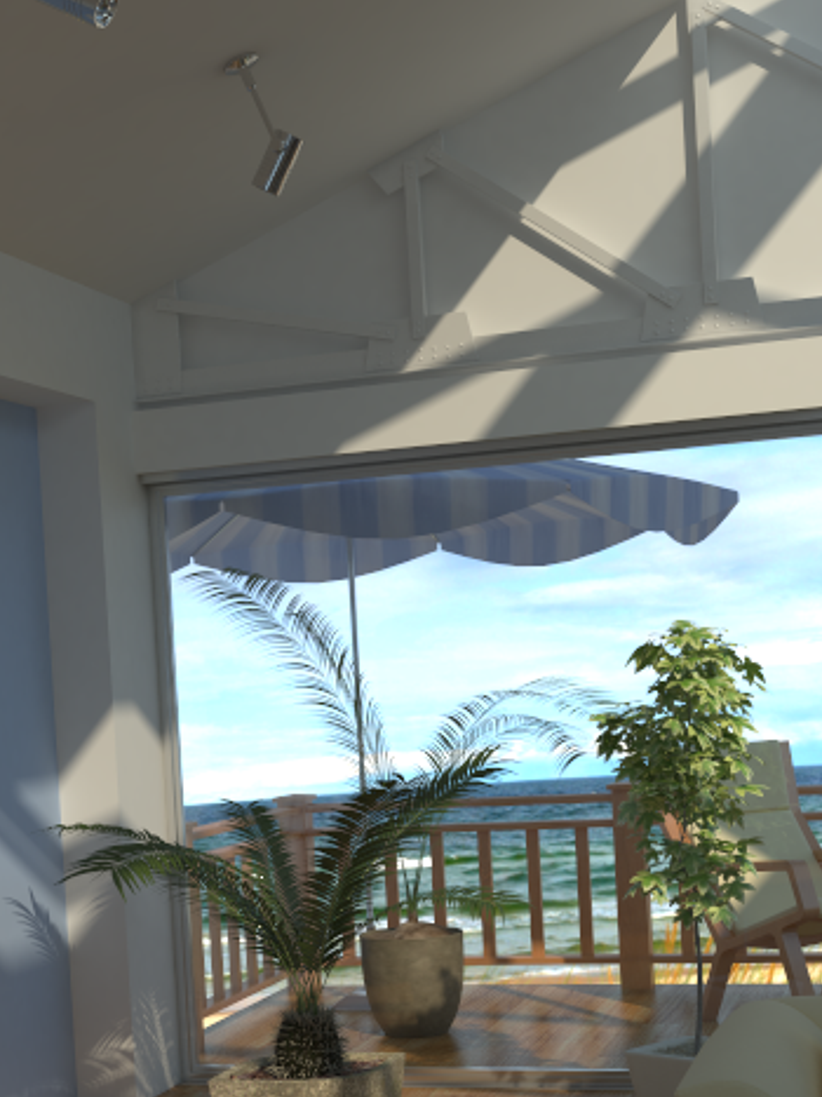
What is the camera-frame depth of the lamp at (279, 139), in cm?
529.7
